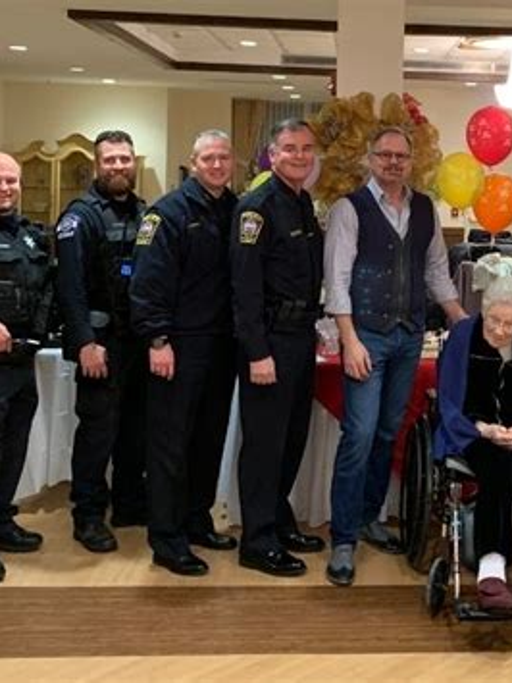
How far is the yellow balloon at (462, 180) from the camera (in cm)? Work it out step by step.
Edges: (459, 151), (459, 210)
Real size ≈ 25.5 cm
Apparent size = 210 − 151 = 59 px
Focal length ≈ 970 px
Distance from the camera = focal length × real size / apparent size = 970 × 25.5 / 59 = 419.2 cm
